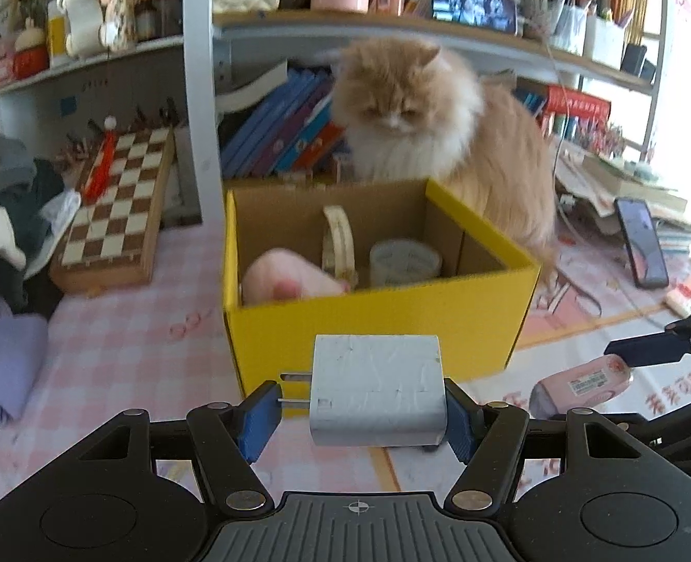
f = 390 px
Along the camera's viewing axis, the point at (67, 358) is 329mm out.
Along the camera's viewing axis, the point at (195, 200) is 630mm out.
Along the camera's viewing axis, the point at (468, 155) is 435mm out.
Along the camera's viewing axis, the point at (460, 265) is 392mm out.
